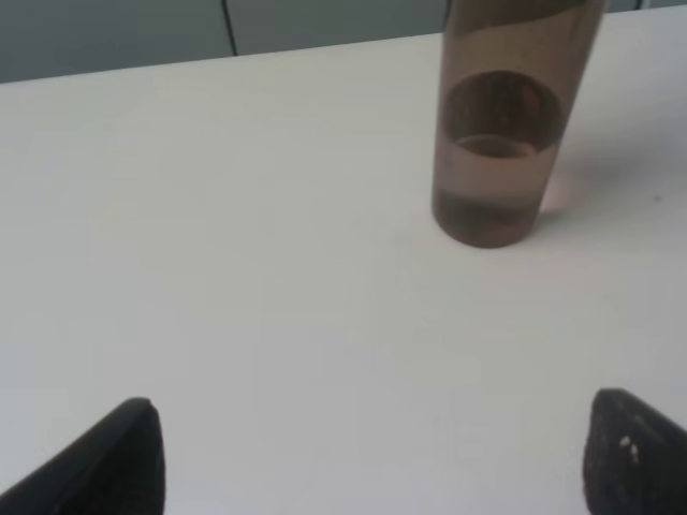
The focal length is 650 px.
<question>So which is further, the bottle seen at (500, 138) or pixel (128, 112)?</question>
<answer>pixel (128, 112)</answer>
